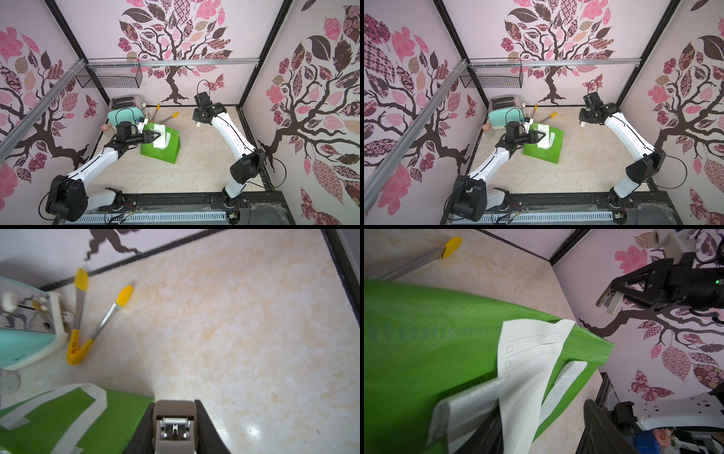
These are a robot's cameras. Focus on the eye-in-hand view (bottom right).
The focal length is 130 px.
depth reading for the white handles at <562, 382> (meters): 0.17
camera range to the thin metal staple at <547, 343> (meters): 0.11
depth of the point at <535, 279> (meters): 0.55
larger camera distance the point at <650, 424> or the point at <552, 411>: point at <650, 424>
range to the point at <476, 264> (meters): 0.34
